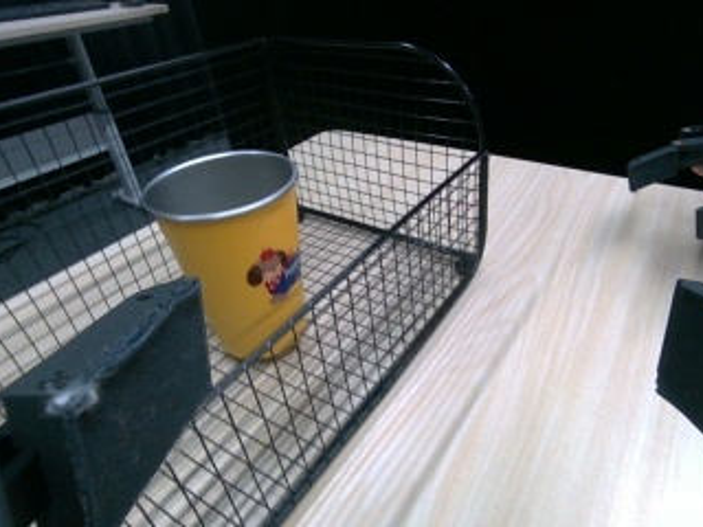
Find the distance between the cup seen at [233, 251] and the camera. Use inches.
10.0 in
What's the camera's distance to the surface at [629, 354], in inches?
11.6 in
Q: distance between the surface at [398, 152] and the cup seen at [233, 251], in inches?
15.6 in
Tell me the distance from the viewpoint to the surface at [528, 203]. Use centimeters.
46.5 cm
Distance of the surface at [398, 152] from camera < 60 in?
yes
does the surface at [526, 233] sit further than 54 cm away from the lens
no
